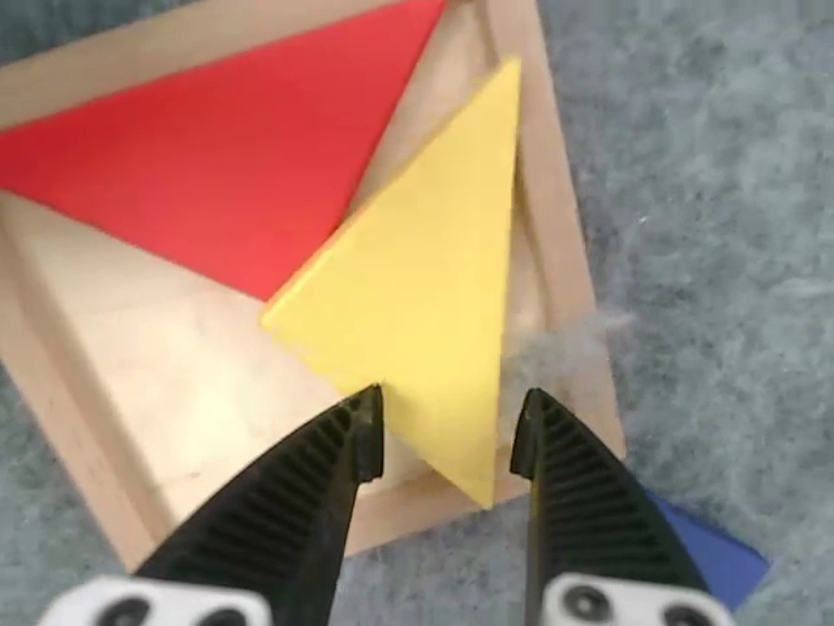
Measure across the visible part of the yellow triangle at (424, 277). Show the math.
Actual span ≈ 4.0 cm
Endpoints: (300, 270), (504, 283)
Apparent span = √((504 − 300)² + (283 − 270)²) = 204 px
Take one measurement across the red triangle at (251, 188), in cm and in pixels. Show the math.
Actual span ≈ 4.1 cm
Endpoints: (212, 64), (282, 283)
Apparent span = √((282 − 212)² + (283 − 64)²) = 230 px
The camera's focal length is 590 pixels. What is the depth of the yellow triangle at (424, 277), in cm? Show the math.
Distance = focal length × actual span / apparent span = 590 × 4.0 / 204 = 11.6 cm
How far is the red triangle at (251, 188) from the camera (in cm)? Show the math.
Distance = focal length × actual span / apparent span = 590 × 4.1 / 230 = 10.5 cm
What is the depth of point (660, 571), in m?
0.079
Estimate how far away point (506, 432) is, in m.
0.141
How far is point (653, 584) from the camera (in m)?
0.077
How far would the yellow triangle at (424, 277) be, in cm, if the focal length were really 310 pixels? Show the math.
Distance = focal length × actual span / apparent span = 310 × 4.0 / 204 = 6.1 cm
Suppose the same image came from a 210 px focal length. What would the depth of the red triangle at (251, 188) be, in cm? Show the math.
Distance = focal length × actual span / apparent span = 210 × 4.1 / 230 = 3.7 cm
